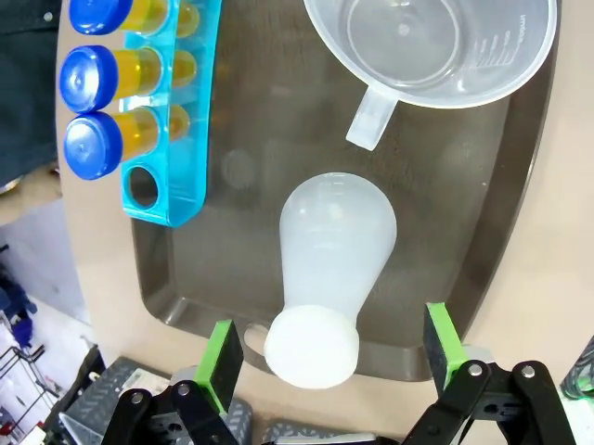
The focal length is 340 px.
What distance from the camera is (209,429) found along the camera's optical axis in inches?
3.19

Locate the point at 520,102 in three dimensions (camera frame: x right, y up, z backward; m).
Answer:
(0.151, 0.085, -0.183)

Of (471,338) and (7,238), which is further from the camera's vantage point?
(7,238)

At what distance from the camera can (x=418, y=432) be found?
0.069 m

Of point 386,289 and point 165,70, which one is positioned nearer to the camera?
point 165,70

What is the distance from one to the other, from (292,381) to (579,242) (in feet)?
0.882

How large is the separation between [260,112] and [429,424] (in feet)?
0.703

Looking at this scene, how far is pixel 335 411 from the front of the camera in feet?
1.164

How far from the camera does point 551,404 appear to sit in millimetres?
65

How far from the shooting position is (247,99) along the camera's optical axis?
0.227m

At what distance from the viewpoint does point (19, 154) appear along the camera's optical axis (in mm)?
316

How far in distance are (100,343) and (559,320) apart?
56.2 centimetres

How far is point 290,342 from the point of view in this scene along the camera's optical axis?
125mm

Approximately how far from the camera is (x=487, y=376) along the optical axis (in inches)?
3.33

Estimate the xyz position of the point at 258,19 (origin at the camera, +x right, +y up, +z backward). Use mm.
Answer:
(-28, 144, -201)

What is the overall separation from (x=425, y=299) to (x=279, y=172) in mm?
159

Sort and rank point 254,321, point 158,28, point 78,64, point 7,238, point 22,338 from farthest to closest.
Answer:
1. point 22,338
2. point 7,238
3. point 254,321
4. point 158,28
5. point 78,64

